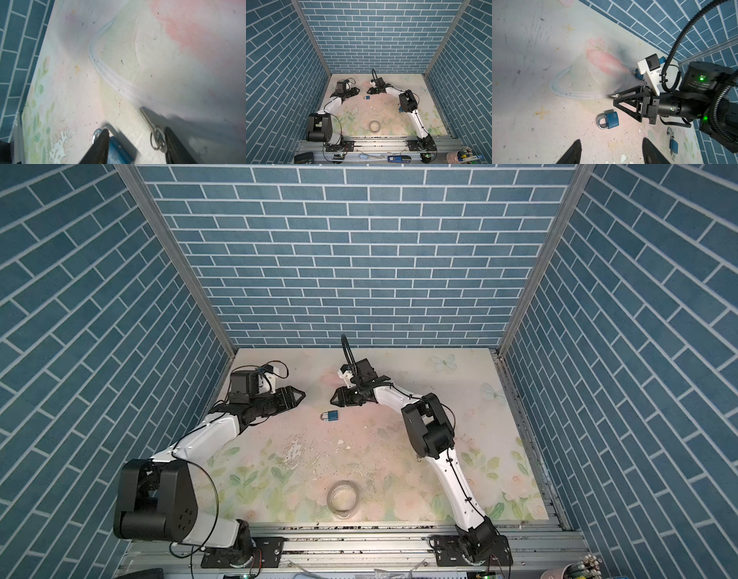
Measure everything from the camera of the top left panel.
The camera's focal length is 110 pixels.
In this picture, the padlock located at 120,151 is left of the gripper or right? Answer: Compared with the jaws, the padlock located at 120,151 is off to the left.
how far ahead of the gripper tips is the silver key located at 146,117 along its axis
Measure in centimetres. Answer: The approach-axis offset between the TCP and the silver key located at 146,117 is 1.8 centimetres.
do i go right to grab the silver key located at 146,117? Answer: yes
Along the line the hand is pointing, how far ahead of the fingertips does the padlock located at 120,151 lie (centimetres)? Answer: The along-axis distance from the fingertips to the padlock located at 120,151 works out to 0.6 centimetres.
